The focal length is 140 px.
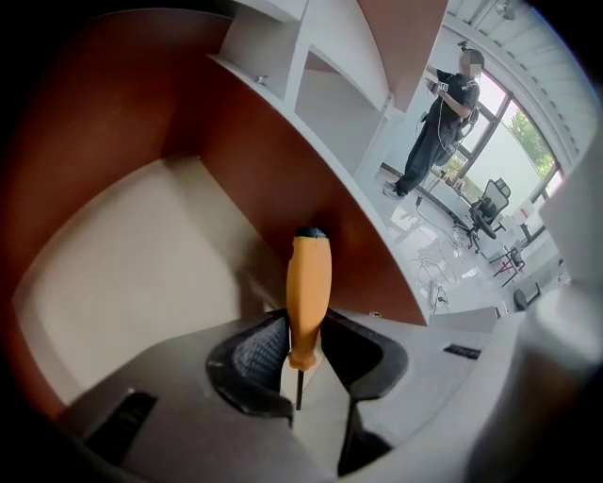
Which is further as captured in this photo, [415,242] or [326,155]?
[415,242]

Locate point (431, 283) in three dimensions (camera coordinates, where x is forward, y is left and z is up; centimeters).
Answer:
(81.7, -94.8, -31.7)

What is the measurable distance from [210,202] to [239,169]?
0.166 ft

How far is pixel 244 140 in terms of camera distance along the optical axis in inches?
3.05

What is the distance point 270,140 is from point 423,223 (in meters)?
1.943

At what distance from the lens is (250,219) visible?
0.131 m

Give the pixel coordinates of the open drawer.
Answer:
[123,274]

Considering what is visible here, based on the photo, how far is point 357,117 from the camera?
40.4 cm

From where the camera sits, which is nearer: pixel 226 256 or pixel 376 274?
pixel 376 274

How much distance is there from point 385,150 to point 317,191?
5.262ft

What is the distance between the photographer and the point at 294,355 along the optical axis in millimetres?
89

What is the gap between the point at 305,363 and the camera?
0.088m

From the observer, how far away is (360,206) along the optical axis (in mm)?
67

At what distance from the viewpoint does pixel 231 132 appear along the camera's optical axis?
0.078m

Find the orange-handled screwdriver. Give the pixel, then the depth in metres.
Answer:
[309, 284], 0.086 metres

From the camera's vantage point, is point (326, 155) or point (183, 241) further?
point (183, 241)

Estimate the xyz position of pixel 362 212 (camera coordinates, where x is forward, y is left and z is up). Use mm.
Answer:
(68, -30, 14)

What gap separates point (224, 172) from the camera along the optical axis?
0.359 feet

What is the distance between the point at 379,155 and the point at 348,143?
1.040m
